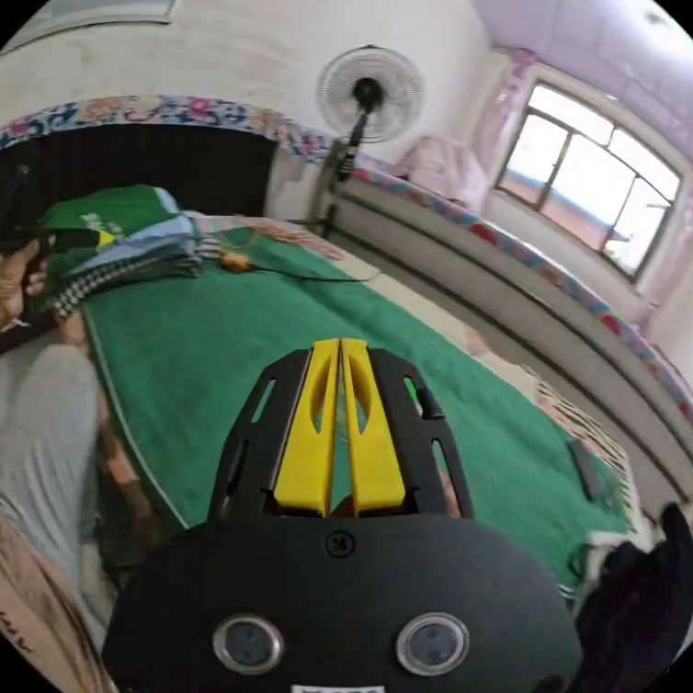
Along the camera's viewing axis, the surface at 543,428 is 614mm out.
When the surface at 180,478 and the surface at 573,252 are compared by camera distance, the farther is the surface at 573,252.
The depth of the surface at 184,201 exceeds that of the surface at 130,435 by 650mm.
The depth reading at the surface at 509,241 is 1179mm.
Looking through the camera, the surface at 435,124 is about 2096mm away.
